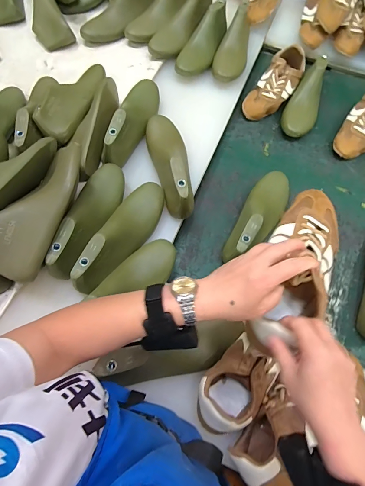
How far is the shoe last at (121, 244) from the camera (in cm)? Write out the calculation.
Endpoints: (162, 189), (76, 289)
True size ≈ 26.2 cm
Size in pixels = √((162 - 76)² + (289 - 189)²) = 132 px
Focal length ≈ 290 px
Distance from the camera = focal length × true size / size in pixels = 290 × 26.2 / 132 = 57.6 cm
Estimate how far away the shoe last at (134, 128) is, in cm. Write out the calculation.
Endpoints: (155, 82), (105, 163)
True size ≈ 22.9 cm
Size in pixels = √((155 - 105)² + (163 - 82)²) = 95 px
Distance from the camera = focal length × true size / size in pixels = 290 × 22.9 / 95 = 69.9 cm
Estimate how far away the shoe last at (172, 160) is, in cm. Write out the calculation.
Endpoints: (155, 114), (188, 217)
True size ≈ 24.1 cm
Size in pixels = √((188 - 155)² + (217 - 114)²) = 108 px
Distance from the camera = focal length × true size / size in pixels = 290 × 24.1 / 108 = 64.7 cm
